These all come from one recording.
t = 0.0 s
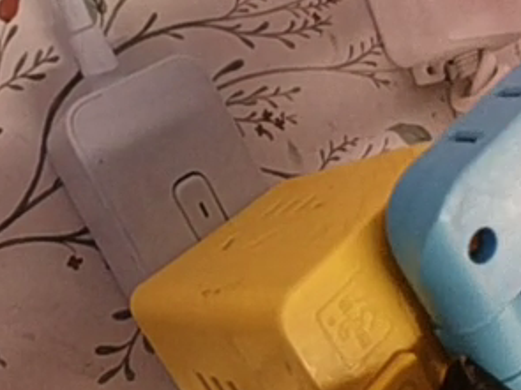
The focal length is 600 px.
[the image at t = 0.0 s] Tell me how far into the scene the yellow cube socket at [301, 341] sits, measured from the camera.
9.4 cm
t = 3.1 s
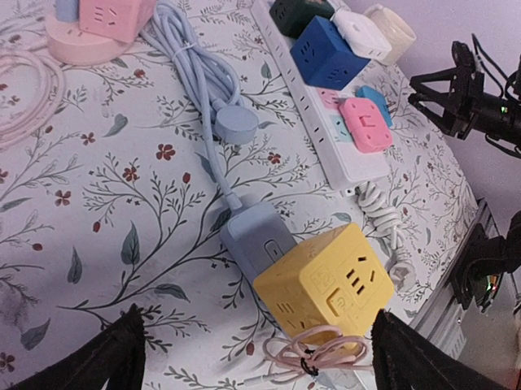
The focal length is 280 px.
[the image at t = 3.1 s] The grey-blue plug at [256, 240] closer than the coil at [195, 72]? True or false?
true
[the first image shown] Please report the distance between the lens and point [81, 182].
14.2 cm
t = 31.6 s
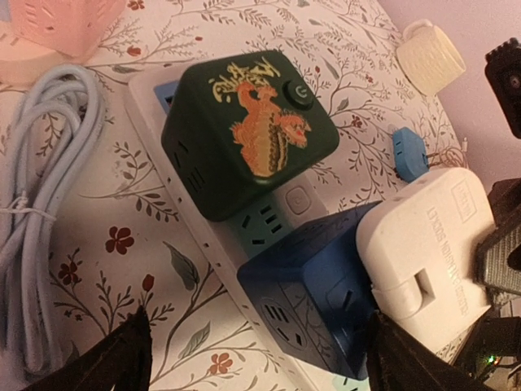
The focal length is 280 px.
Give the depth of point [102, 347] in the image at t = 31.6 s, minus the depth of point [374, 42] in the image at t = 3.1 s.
-18.1 cm
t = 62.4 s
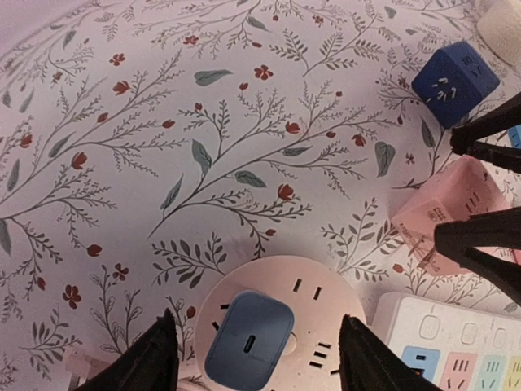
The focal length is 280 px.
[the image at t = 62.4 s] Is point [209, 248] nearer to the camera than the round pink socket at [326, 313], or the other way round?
the round pink socket at [326, 313]
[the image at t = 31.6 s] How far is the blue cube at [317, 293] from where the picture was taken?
8.9 cm
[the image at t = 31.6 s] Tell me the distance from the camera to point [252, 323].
15.9 cm
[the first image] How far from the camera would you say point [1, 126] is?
15.0 cm
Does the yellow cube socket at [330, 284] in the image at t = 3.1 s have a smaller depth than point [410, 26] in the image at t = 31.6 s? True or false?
true
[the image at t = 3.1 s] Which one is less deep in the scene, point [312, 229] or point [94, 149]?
point [94, 149]
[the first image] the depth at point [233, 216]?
15.5 cm
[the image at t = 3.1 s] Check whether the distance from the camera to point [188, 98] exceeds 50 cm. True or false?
false
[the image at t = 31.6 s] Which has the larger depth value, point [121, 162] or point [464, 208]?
point [121, 162]
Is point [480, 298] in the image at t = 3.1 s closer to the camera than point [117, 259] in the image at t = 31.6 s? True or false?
false
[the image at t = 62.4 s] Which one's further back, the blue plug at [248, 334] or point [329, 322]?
point [329, 322]
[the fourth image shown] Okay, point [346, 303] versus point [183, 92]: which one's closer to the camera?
point [346, 303]
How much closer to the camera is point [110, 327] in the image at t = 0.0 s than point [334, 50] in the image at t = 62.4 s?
8.3 cm
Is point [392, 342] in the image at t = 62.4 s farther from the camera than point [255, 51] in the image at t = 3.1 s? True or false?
false
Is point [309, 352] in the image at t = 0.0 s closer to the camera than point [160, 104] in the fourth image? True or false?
true
